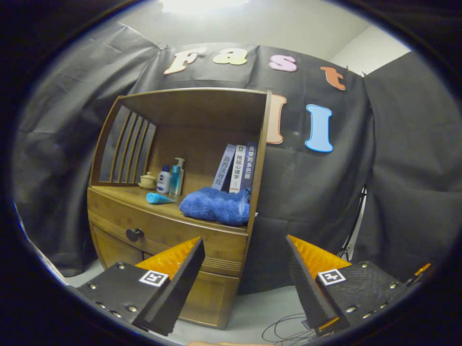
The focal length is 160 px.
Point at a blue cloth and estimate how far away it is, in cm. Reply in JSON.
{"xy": [211, 204], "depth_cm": 35.6}
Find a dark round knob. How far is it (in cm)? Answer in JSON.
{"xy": [134, 233], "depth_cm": 31.0}
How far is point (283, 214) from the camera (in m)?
0.83
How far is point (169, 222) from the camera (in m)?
0.34
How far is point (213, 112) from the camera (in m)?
0.57
